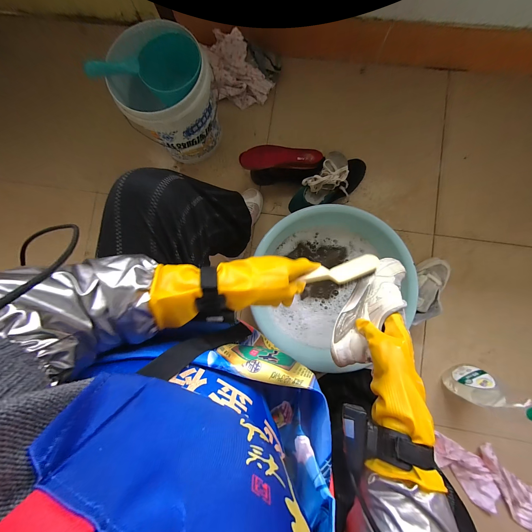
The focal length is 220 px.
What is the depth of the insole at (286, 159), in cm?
69.1
